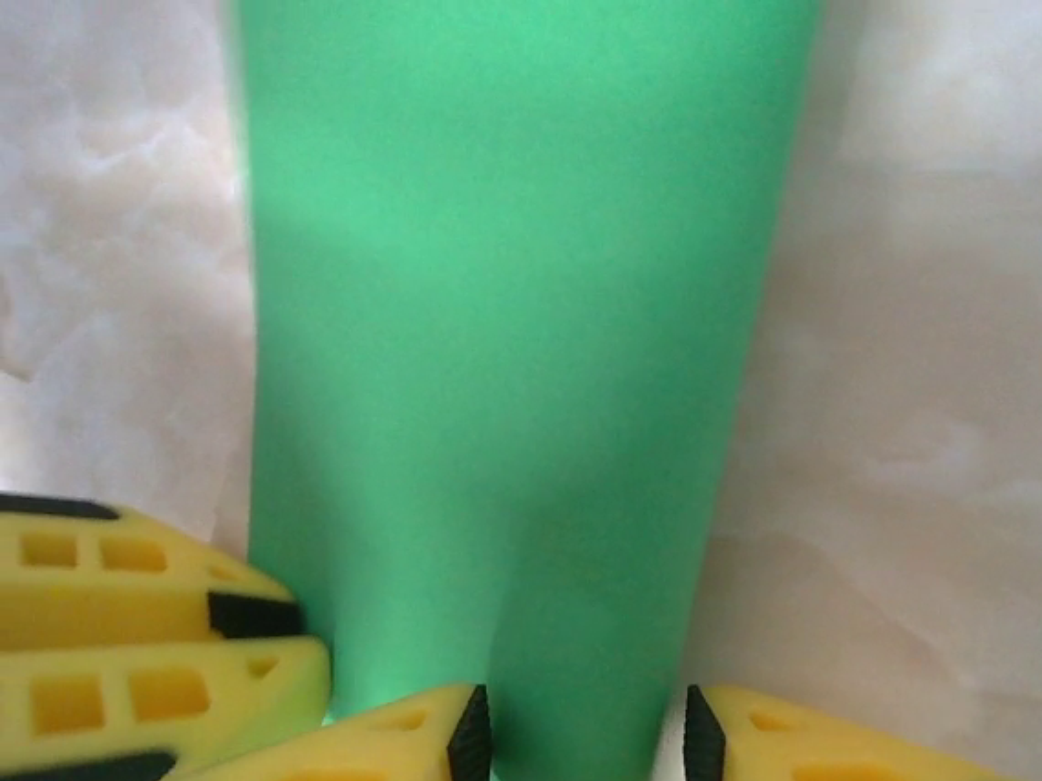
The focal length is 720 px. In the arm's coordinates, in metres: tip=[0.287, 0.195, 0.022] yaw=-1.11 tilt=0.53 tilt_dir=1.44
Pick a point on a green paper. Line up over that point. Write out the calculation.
Green paper: pixel (514, 200)
Where the gripper would land: (599, 707)
Offset right in the image ≈ -0.014 m
Offset up in the image ≈ 0.067 m
Image right, in the arm's axes = (cos(yaw), sin(yaw)) = (cos(-1.11), sin(-1.11)) = (0.445, -0.896)
Image up, in the arm's axes = (-sin(yaw), cos(yaw)) = (0.896, 0.445)
Move = offset right × image right + offset up × image up = -0.014 × (0.445, -0.896) + 0.067 × (0.896, 0.445) = (0.054, 0.042) m
New position = tip + move = (0.287, 0.195) + (0.054, 0.042) = (0.341, 0.237) m
Length of the move = √(0.054² + 0.042²) = 0.068 m
Lined up before moving (within 0.02 m)? 0.068 ≥ 0.02, so no
